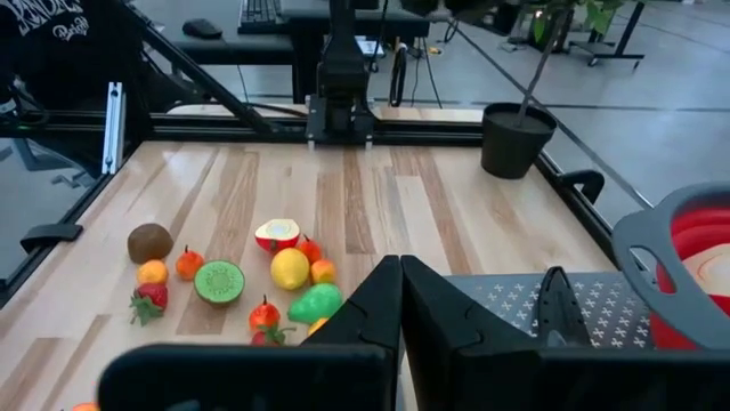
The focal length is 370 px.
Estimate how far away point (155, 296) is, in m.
0.382
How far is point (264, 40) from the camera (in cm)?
101.3
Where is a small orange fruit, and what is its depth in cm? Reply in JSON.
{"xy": [153, 270], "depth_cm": 40.6}
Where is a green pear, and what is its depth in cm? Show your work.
Pixel: (317, 304)
Edge pixels: (297, 321), (336, 289)
Size in the image = √((336 − 297)² + (321 − 289)²) = 50 px
Physical size ≈ 5.4 cm
Depth = focal length × physical size ÷ size in the image = 370 × 5.4 ÷ 50 = 40.0 cm
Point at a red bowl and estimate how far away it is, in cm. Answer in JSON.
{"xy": [700, 227], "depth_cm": 25.1}
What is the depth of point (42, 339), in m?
0.361
